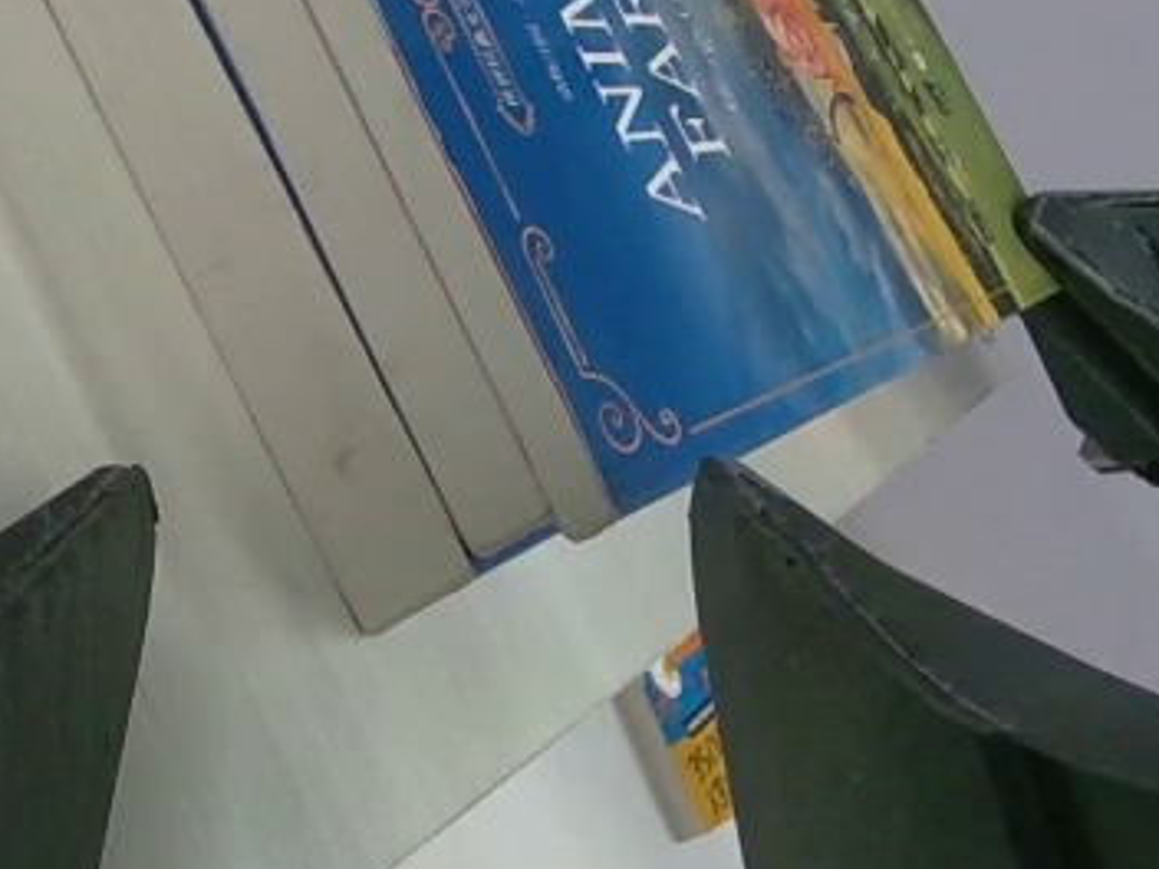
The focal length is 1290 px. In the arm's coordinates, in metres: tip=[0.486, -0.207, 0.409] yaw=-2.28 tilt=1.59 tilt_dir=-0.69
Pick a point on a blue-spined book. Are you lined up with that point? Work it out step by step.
Blue-spined book: at (716, 149)
Spot straight below the gripper: (228, 630)
Gap right in the picture ≈ 0.050 m
Gap up in the picture ≈ 0.082 m
Picture right, in the arm's axes = (cos(yaw), sin(yaw)) = (cos(-2.28), sin(-2.28)) = (-0.651, -0.759)
Picture up, in the arm's axes = (-sin(yaw), cos(yaw)) = (0.759, -0.651)
Move = gap right * picture right + gap up * picture up = 0.050 * (-0.651, -0.759) + 0.082 * (0.759, -0.651) = (0.030, -0.091) m
Target = tip + move = (0.486, -0.207) + (0.030, -0.091) = (0.516, -0.298) m
Distance to move = sqrt(0.030^2 + (-0.091)^2) = 0.096 m
Lined up (within 0.02 m)? 0.096 >= 0.02, so no
